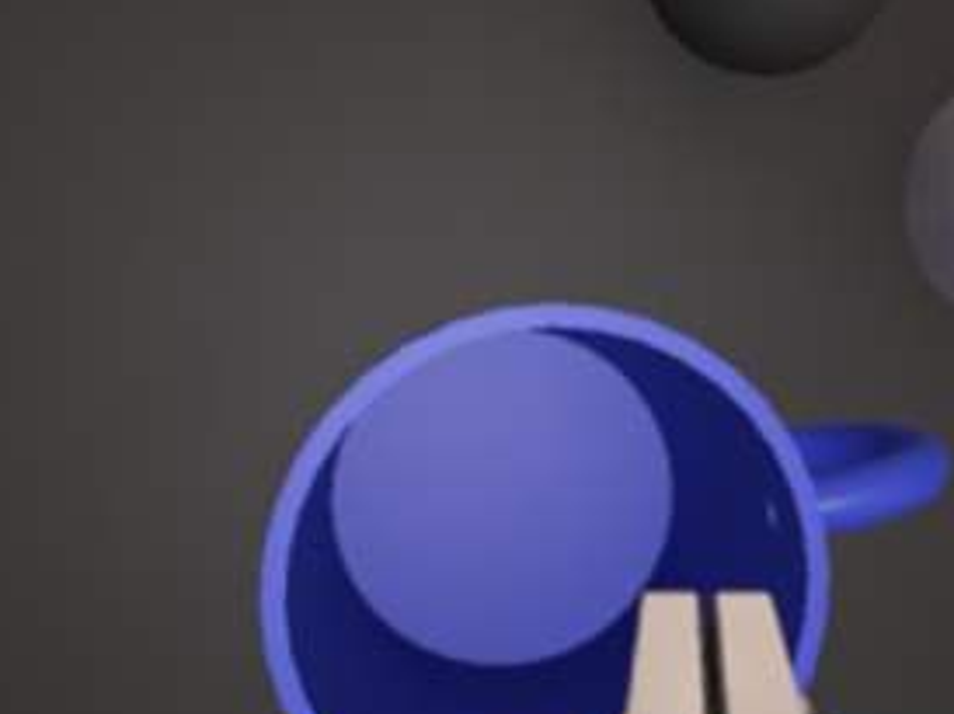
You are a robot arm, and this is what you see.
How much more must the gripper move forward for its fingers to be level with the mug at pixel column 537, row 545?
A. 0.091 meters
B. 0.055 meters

A

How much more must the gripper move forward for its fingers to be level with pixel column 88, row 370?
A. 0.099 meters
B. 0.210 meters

A

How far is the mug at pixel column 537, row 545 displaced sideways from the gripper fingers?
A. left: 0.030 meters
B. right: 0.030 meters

A

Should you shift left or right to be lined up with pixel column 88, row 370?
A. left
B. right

A

